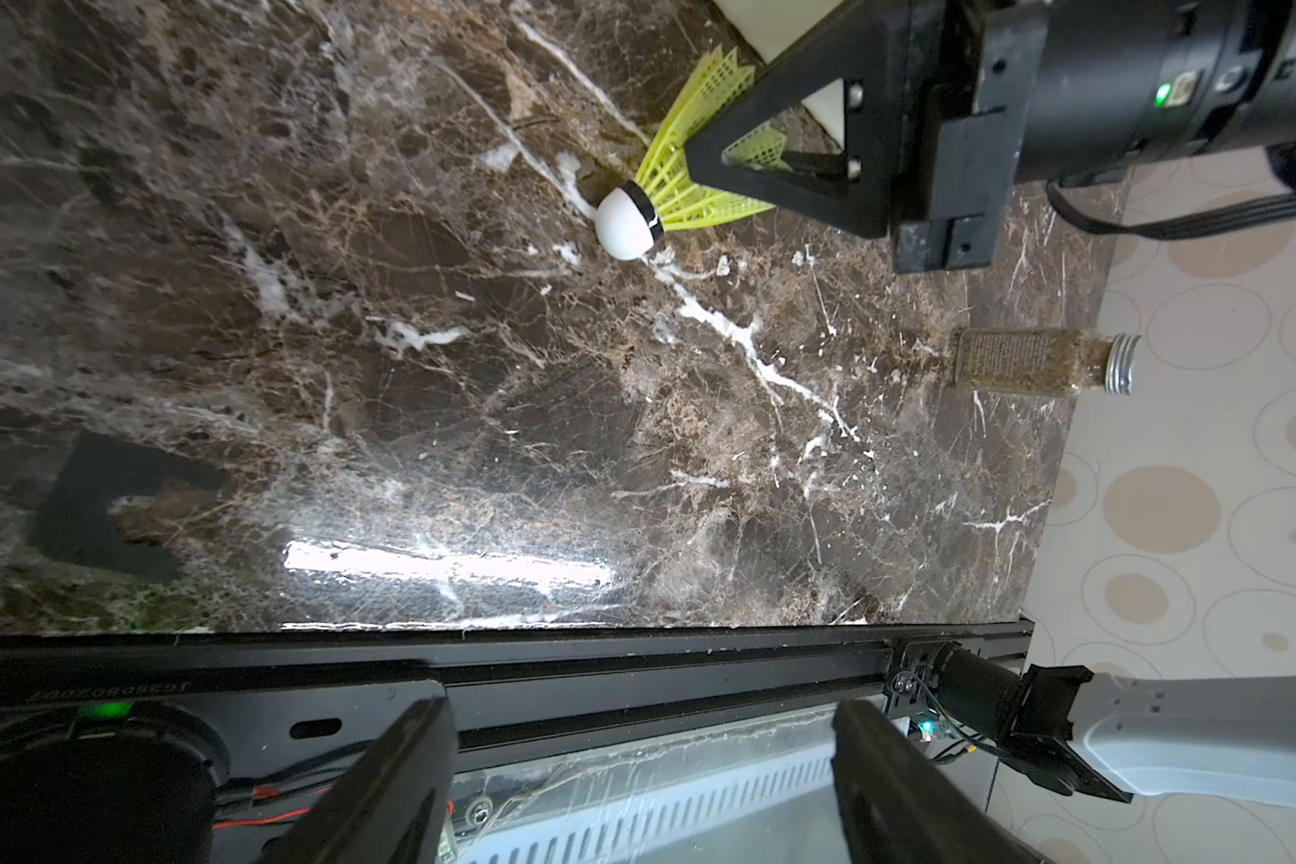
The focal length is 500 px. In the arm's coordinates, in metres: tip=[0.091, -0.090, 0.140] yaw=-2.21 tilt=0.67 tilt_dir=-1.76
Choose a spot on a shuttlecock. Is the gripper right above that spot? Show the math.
Shuttlecock: pixel (659, 200)
Going straight down, the gripper lands at: (450, 517)
Gap right in the picture ~ 0.088 m
Gap up in the picture ~ 0.121 m
Picture right, in the arm's axes = (cos(yaw), sin(yaw)) = (cos(-2.21), sin(-2.21)) = (-0.597, -0.803)
Picture up, in the arm's axes = (-sin(yaw), cos(yaw)) = (0.803, -0.597)
Move = gap right * picture right + gap up * picture up = 0.088 * (-0.597, -0.803) + 0.121 * (0.803, -0.597) = (0.045, -0.143) m
Goal = tip + move = (0.091, -0.090) + (0.045, -0.143) = (0.136, -0.233) m
Distance to move = sqrt(0.045**2 + (-0.143)**2) = 0.150 m
Lined up (within 0.02 m)? 0.150 >= 0.02, so no
